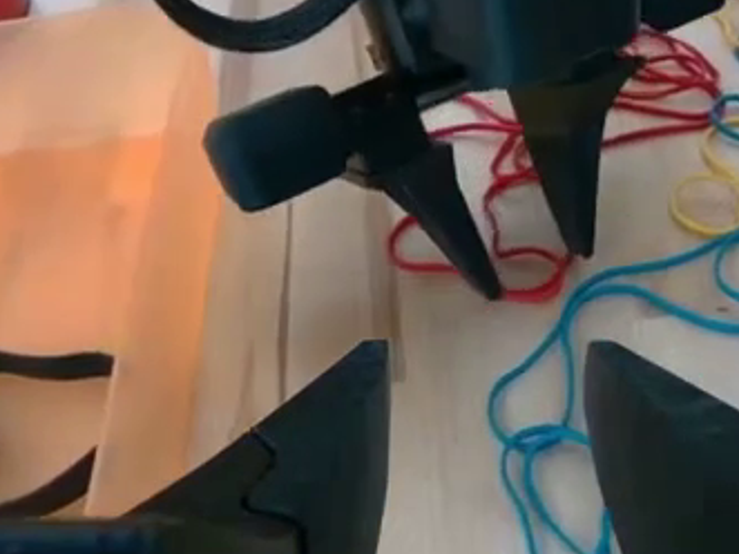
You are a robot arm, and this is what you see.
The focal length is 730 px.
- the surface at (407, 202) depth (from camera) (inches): 9.5
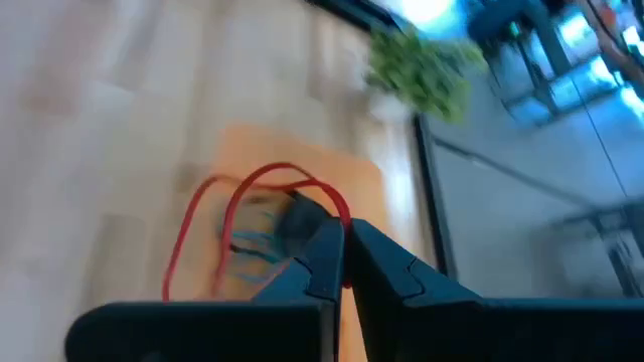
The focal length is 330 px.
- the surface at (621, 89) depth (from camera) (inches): 120.5
